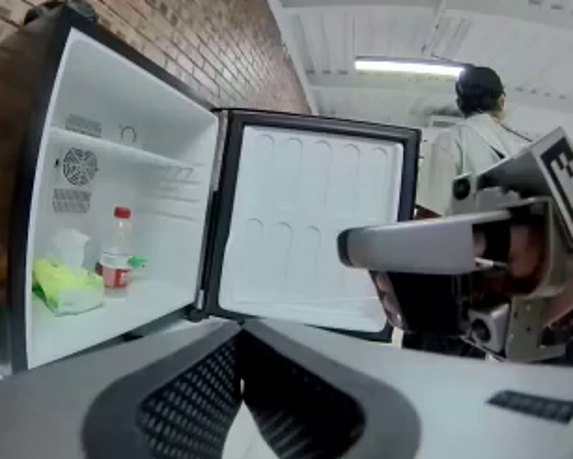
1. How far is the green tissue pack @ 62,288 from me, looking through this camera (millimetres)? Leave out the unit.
364
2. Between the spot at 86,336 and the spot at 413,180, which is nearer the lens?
spot at 86,336
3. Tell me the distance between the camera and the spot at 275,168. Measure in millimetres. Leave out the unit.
580
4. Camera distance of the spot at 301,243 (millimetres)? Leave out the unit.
591
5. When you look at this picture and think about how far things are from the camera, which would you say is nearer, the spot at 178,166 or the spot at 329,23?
spot at 178,166
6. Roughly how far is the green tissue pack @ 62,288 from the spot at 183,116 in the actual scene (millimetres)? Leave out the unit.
407
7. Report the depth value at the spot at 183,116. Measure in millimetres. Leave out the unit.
534
